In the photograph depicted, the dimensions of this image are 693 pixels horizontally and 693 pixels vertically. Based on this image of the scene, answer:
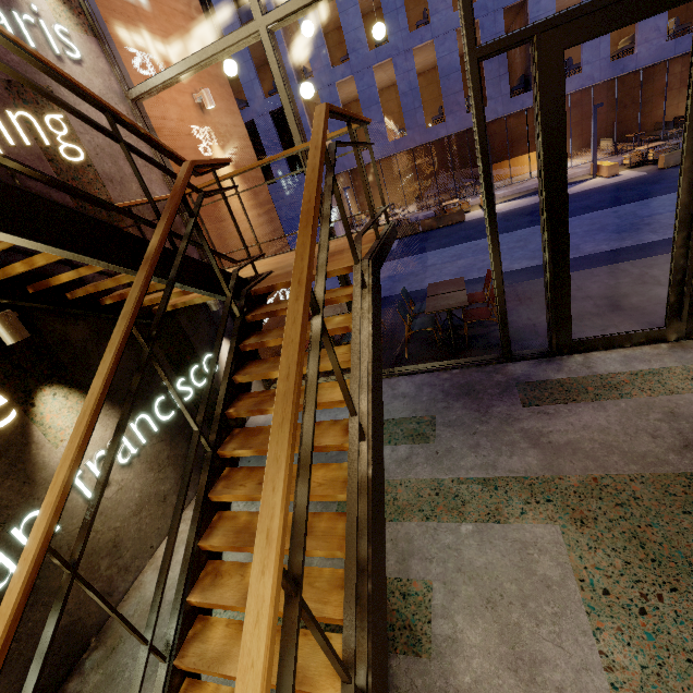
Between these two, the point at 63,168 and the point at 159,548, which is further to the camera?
the point at 159,548

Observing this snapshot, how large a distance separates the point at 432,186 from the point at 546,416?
25.3m

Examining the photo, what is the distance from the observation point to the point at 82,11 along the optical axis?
4.00 metres

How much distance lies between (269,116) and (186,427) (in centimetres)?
2049

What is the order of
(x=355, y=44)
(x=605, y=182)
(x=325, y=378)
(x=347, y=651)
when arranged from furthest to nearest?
(x=355, y=44) > (x=605, y=182) > (x=325, y=378) > (x=347, y=651)

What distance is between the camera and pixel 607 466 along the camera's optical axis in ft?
10.3

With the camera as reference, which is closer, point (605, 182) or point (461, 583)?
point (461, 583)

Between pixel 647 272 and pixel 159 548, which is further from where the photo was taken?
pixel 647 272

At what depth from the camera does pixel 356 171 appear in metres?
26.1

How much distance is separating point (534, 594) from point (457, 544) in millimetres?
621

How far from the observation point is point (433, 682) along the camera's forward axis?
7.28ft

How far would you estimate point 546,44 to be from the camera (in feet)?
10.8

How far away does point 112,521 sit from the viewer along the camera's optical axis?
3.45 m

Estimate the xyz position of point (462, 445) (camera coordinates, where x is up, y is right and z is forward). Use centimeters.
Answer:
(-110, 128, 386)

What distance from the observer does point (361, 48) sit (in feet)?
56.0

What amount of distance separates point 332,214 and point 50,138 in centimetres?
1882

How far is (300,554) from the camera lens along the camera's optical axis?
1289 millimetres

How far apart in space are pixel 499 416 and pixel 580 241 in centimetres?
790

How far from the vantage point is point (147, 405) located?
158 inches

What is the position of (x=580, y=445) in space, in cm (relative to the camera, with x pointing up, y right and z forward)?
(-97, 229, 342)

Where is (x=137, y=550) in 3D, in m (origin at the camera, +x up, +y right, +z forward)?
(-2.14, -2.18, 3.64)

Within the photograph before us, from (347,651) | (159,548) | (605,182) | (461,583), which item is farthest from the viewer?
(605,182)

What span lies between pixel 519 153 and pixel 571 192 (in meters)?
10.8
